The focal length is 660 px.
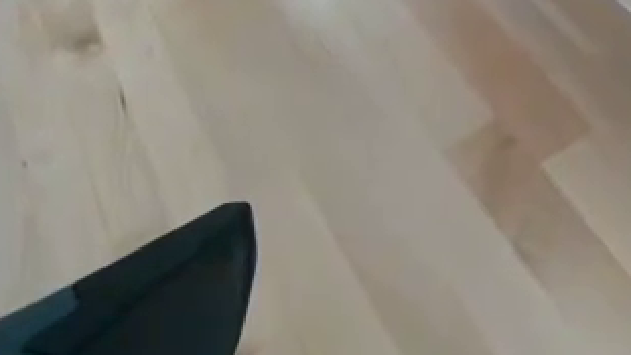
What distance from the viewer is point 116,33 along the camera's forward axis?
618 millimetres

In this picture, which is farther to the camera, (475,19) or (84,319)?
(475,19)

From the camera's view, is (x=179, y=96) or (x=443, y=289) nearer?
(x=443, y=289)

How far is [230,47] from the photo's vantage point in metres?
0.567

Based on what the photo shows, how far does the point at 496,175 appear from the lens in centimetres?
43.3

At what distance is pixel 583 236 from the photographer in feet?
1.293

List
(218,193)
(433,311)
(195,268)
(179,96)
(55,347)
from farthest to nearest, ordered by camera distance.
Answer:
(179,96)
(218,193)
(433,311)
(195,268)
(55,347)

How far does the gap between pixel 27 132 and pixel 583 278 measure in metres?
0.455

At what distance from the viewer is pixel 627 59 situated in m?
0.442

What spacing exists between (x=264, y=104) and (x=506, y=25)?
0.646 feet

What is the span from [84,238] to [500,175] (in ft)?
0.991

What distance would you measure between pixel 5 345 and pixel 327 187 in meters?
0.405

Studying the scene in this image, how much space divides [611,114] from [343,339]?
0.231m

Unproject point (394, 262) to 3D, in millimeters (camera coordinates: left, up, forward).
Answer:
(-52, -54, 427)

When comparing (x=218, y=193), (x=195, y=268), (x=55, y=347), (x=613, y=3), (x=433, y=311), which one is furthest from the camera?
(x=218, y=193)

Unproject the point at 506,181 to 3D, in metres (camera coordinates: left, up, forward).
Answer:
(-0.127, -0.003, 0.428)

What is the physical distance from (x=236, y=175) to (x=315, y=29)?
14.1 cm

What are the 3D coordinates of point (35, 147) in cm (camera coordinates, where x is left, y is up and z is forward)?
(22.2, 2.6, 57.7)

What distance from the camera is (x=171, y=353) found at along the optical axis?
8.2cm

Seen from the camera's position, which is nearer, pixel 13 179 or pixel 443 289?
pixel 443 289

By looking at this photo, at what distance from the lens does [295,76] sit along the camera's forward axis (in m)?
0.530

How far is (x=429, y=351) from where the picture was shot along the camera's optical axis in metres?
0.393

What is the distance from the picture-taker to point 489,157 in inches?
17.37
